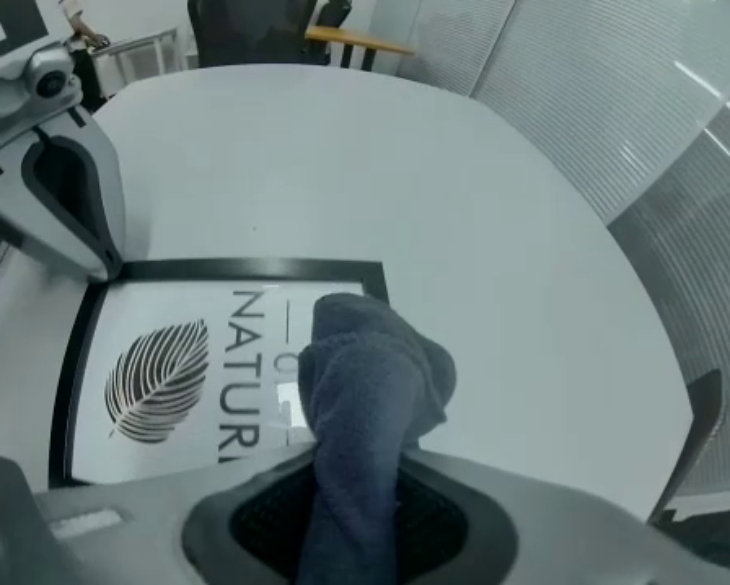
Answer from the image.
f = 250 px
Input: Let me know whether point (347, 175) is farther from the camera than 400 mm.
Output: Nope.
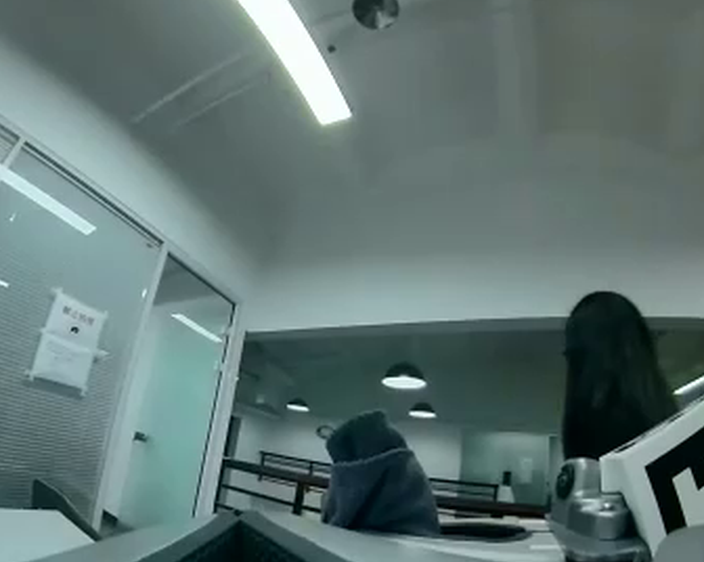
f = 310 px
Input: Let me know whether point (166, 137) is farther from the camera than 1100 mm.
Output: Yep.
